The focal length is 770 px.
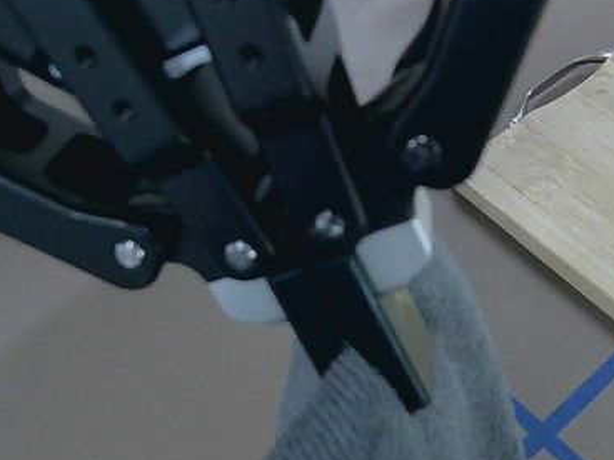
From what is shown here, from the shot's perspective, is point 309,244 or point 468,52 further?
point 309,244

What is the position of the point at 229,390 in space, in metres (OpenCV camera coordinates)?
(-0.047, 0.098, 0.468)

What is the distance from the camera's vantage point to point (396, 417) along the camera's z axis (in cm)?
14.7

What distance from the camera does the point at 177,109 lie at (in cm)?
11.8

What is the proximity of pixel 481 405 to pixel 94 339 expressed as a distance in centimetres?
37.0

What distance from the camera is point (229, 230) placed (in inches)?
5.15

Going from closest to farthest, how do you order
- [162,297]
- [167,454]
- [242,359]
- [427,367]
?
[427,367] → [167,454] → [242,359] → [162,297]

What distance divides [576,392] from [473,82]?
1.203 feet

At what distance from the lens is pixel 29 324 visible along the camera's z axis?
51.9 centimetres

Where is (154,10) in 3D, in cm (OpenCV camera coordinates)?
(-2.2, -3.1, 10.9)

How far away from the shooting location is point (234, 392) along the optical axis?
0.466 m

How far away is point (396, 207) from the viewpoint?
129 millimetres

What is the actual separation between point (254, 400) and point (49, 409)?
0.430 ft

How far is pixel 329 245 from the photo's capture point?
131 millimetres

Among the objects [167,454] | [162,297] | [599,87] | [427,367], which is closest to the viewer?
[427,367]

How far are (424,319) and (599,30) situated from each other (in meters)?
0.506

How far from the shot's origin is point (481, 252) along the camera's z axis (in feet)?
1.642

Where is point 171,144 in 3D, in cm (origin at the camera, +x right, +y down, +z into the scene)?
(-2.1, -1.3, 11.9)

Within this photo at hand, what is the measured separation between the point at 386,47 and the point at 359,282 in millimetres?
522

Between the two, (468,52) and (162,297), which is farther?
(162,297)

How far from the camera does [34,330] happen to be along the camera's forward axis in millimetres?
515

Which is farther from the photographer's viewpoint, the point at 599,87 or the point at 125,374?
the point at 599,87

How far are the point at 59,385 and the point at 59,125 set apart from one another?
1.240ft
